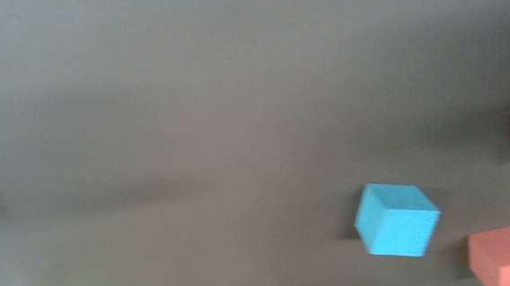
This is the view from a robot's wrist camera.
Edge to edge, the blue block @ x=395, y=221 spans 3.7 in.
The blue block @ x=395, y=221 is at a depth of 14.4 in.
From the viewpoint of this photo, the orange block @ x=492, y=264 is 15.9 in away.
